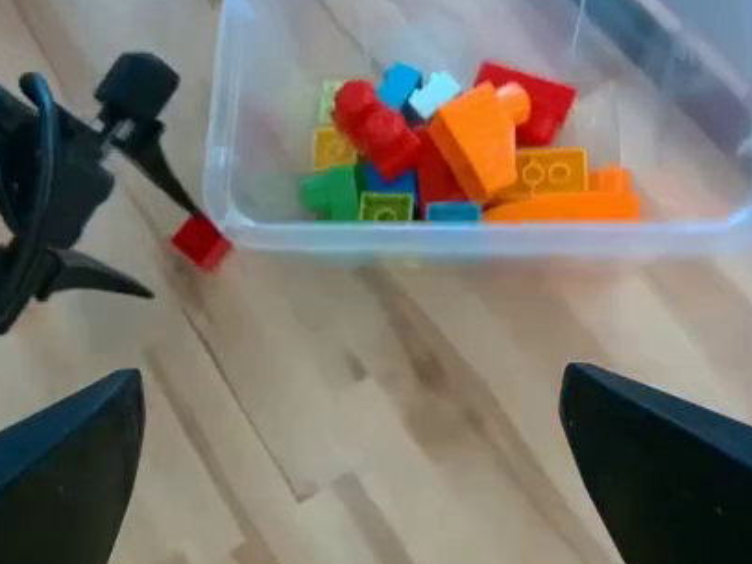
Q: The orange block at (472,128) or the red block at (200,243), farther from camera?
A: It would be the red block.
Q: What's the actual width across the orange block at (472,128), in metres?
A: Maybe 0.045 m.
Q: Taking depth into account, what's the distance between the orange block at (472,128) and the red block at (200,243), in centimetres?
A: My estimate is 19.9 cm.
